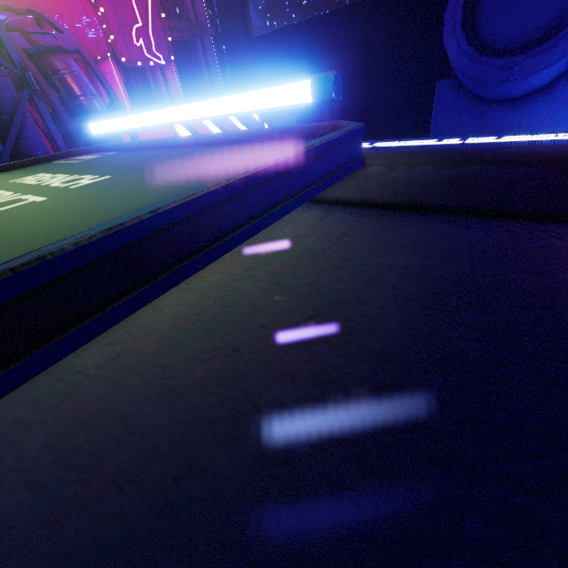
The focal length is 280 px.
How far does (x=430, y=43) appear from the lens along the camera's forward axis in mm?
38844

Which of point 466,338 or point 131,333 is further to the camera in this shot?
point 131,333

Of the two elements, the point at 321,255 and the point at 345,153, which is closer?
the point at 321,255

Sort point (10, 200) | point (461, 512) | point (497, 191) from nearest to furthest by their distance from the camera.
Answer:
1. point (461, 512)
2. point (497, 191)
3. point (10, 200)

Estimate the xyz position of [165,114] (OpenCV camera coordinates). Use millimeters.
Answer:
(-2091, -2999, 5012)

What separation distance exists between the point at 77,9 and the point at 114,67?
2987mm

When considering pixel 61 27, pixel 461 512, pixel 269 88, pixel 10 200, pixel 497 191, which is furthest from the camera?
pixel 61 27

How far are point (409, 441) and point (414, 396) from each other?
206 mm

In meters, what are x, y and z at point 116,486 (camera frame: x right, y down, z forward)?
(-0.65, 0.79, 1.11)

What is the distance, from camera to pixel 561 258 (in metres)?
1.89

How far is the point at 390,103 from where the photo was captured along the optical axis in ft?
148

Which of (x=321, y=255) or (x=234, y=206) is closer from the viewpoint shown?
(x=234, y=206)

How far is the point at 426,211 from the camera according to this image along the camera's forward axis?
2824 millimetres

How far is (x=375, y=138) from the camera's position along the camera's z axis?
49094 millimetres

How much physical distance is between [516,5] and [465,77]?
2.64m

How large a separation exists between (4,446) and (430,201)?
11.5 ft

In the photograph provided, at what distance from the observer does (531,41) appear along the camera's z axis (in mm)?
11734

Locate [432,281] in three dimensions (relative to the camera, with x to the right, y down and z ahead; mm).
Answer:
(985, -15, 1882)

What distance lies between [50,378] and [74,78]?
1239 centimetres

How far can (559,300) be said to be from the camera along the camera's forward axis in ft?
5.18

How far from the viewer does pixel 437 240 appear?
232 centimetres

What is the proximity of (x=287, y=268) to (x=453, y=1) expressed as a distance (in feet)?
57.2

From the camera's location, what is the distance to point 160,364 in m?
1.62
